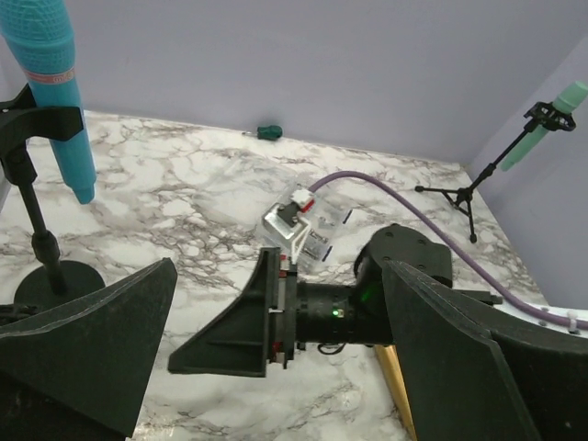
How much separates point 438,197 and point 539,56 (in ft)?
1.322

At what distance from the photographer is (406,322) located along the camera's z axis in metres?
0.118

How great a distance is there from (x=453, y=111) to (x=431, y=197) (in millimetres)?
234

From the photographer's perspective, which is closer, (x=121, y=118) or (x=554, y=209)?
(x=121, y=118)

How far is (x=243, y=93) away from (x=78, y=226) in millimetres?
435

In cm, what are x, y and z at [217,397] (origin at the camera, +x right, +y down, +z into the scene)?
(-10.9, 23.8, 49.4)

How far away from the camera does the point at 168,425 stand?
1.497ft

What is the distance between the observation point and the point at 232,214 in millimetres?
702

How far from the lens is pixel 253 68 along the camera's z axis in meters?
0.757

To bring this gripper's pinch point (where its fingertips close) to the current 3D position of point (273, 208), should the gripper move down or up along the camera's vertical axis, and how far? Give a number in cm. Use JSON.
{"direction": "up", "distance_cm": 3.5}

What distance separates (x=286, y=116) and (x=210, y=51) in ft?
0.749

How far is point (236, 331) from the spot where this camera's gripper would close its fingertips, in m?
0.160

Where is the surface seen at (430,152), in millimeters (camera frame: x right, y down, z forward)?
(397, -213, 1062)

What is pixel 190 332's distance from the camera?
21.16 inches

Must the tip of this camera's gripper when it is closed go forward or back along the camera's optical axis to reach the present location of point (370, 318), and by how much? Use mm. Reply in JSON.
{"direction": "forward", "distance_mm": 170}

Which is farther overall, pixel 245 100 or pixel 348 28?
pixel 245 100

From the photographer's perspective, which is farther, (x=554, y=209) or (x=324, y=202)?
(x=554, y=209)

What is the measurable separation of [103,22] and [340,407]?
30.11 inches

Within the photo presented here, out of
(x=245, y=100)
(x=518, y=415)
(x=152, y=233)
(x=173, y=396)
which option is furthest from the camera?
(x=245, y=100)

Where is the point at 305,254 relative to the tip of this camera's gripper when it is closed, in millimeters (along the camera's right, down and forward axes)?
(24, 37, 537)

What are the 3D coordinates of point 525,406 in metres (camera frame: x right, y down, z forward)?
(0.039, 0.031, 0.060)

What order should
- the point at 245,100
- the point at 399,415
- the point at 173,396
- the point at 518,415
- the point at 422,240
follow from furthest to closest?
the point at 245,100
the point at 399,415
the point at 173,396
the point at 422,240
the point at 518,415

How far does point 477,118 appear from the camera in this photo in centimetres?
98.6

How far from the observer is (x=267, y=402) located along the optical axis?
0.511 meters

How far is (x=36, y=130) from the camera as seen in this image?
30.5cm

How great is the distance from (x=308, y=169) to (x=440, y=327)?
785mm

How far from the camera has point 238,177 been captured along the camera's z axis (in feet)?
2.519
